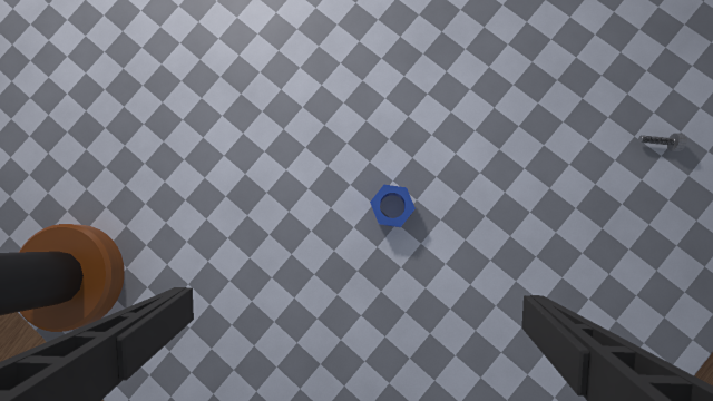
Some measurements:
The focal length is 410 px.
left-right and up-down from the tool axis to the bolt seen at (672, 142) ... Right 0.24m; up 0.06m
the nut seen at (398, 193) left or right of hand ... Right
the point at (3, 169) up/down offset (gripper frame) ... Up 0.03m
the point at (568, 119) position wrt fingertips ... Right 0.17m; up 0.08m; forward 0.24m
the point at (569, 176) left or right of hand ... Right
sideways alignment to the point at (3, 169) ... Left 0.34m
